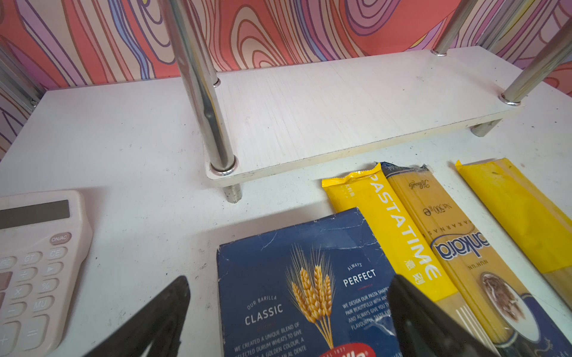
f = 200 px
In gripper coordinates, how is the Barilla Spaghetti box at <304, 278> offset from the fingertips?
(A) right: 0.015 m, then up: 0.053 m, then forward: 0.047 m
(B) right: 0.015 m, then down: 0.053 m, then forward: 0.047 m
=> (B) right: 0.015 m, then down: 0.053 m, then forward: 0.047 m
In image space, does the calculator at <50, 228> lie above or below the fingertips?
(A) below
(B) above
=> (B) above
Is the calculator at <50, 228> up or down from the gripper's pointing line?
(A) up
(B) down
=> (B) down
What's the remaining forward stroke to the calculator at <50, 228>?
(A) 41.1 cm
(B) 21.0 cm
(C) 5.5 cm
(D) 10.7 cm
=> (D) 10.7 cm
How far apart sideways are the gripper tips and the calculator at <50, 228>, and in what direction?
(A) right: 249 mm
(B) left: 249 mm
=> (B) left: 249 mm
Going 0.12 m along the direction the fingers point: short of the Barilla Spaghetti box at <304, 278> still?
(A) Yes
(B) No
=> (B) No
